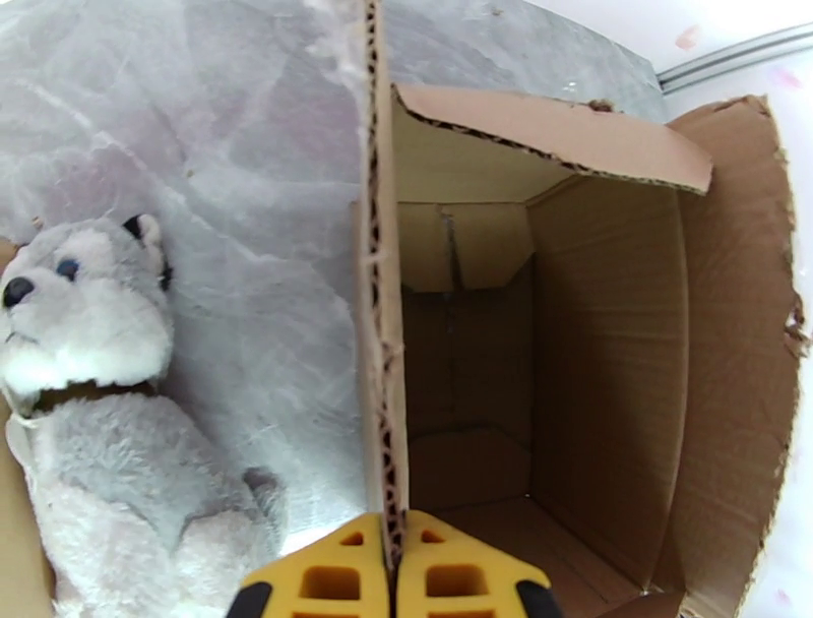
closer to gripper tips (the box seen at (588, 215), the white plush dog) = white plush dog
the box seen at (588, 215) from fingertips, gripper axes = right 4.1 inches; up 1.4 inches; forward 6.1 inches
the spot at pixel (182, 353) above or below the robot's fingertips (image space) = above
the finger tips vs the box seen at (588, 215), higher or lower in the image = lower
